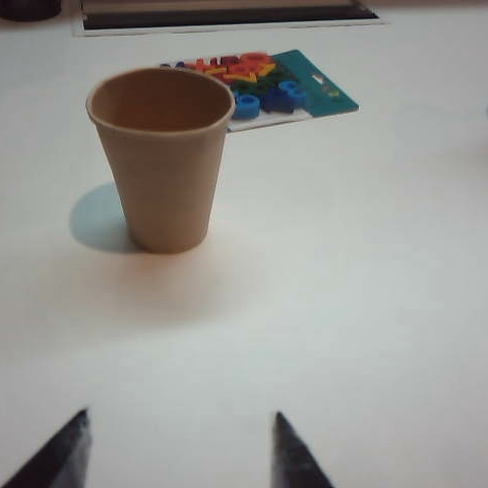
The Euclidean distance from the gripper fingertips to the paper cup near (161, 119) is 0.22 metres.
